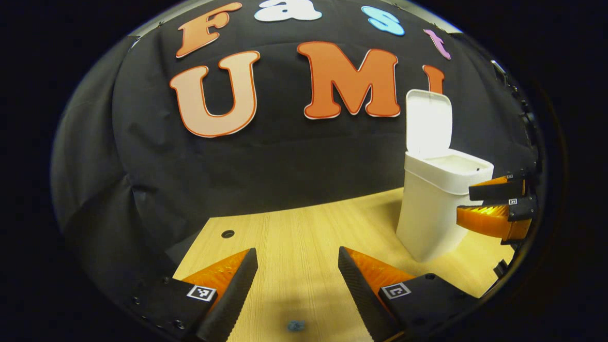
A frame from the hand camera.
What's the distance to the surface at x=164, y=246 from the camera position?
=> 42.2 cm
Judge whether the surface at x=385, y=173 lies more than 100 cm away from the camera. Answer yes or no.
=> No
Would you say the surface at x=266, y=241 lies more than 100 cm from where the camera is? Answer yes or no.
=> No
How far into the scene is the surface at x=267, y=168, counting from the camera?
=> 56.7 cm
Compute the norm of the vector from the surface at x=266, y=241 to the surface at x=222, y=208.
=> 26.2 cm
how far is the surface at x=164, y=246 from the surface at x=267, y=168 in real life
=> 58.2 cm
